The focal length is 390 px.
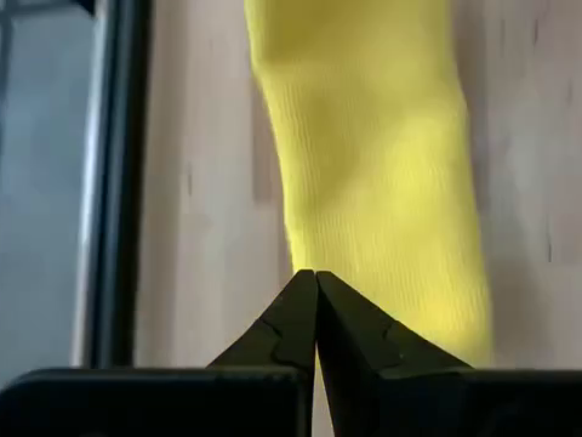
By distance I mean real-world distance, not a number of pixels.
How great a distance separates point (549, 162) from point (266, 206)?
12.7 centimetres

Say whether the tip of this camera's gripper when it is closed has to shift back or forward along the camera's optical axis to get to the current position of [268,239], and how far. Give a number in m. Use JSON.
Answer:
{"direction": "forward", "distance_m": 0.086}

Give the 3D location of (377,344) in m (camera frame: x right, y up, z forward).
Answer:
(0.014, -0.021, 0.065)

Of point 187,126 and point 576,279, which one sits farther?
point 187,126

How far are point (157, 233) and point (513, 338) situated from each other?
7.01 inches

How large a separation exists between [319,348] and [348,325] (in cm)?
2.0

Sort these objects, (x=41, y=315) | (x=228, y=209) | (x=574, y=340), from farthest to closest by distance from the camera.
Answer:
(x=41, y=315)
(x=228, y=209)
(x=574, y=340)

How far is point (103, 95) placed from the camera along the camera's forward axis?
0.220 metres

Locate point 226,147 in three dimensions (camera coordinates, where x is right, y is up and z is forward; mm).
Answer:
(-34, 37, 207)

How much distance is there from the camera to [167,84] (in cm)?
22.0

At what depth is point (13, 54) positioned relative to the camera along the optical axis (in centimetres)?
139.6

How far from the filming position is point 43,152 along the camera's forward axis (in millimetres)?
1328

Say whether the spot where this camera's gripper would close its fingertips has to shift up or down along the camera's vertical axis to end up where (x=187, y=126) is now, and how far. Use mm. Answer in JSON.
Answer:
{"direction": "up", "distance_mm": 70}

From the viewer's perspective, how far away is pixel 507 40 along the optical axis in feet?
0.571

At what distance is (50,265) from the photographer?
1.300 metres

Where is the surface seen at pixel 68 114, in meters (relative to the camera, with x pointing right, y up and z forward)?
(-0.752, 0.350, 1.307)

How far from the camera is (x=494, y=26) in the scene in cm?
17.6

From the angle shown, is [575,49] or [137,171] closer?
[575,49]

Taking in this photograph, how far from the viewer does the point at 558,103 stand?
166 mm

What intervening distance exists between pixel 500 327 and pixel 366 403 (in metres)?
0.127

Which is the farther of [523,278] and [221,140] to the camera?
[221,140]

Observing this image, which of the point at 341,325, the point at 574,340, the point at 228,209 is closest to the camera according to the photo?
the point at 341,325

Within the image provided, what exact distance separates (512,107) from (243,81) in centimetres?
12.9

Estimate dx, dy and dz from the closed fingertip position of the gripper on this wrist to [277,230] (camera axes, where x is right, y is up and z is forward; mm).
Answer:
(-16, 14, 85)

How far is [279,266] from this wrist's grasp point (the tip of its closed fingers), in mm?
85

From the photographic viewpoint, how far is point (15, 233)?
134.7cm

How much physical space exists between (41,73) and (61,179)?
0.392 metres
